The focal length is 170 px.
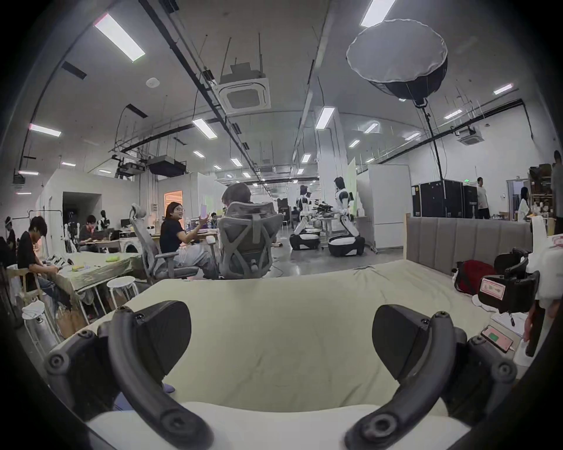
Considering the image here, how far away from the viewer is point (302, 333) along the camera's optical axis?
525mm

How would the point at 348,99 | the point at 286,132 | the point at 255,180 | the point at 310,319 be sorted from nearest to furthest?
the point at 310,319, the point at 348,99, the point at 286,132, the point at 255,180

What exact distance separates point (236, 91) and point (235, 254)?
9.647 feet

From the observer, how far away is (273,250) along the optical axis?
4.124m

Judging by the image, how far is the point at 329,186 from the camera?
233.60 inches

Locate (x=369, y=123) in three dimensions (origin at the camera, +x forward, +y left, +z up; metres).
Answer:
(5.951, -3.911, 4.581)

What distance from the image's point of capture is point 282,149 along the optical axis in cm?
811.9

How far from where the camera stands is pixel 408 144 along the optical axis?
5.933m

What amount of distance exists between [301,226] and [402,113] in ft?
22.175

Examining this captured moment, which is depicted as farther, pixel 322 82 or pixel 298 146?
pixel 298 146

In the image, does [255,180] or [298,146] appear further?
[255,180]

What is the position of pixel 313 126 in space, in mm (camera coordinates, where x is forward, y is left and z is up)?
(6272, -1326, 4231)

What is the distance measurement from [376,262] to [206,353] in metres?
2.726

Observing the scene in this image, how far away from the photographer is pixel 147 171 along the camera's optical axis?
558.3 cm

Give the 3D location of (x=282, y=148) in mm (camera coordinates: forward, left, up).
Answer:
(8046, -43, 4006)

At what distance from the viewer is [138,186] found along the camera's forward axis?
5.516 m

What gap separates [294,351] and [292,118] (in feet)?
24.331

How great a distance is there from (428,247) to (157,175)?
29.979 feet

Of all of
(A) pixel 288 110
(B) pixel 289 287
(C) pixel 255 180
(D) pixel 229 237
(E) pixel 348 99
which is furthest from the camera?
(C) pixel 255 180

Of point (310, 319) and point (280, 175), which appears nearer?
point (310, 319)

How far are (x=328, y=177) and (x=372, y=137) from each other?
356.1 centimetres

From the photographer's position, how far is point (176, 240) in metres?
1.587

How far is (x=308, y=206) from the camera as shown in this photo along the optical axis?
385.2 centimetres
